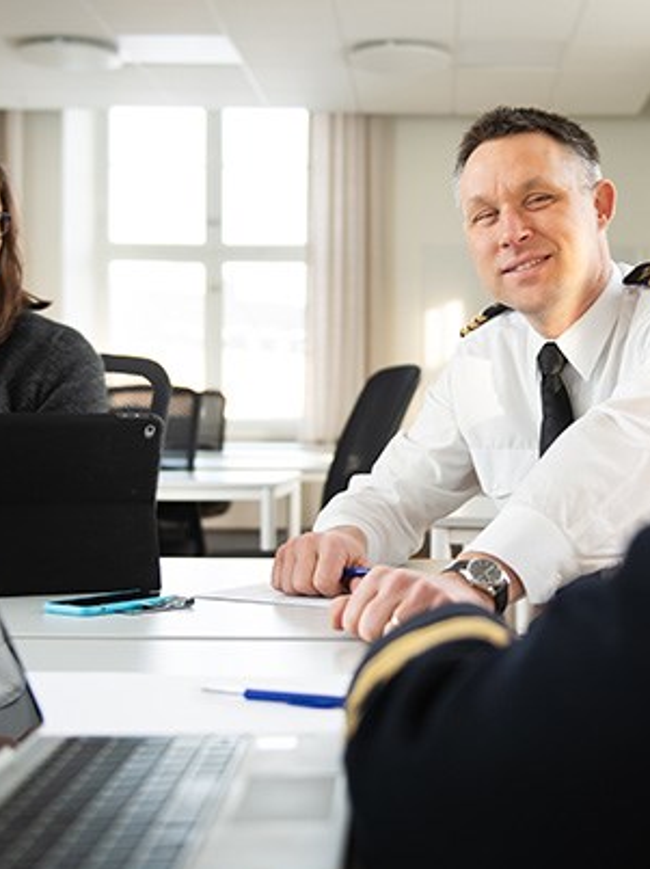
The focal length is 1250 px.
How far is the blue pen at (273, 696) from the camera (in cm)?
99.3
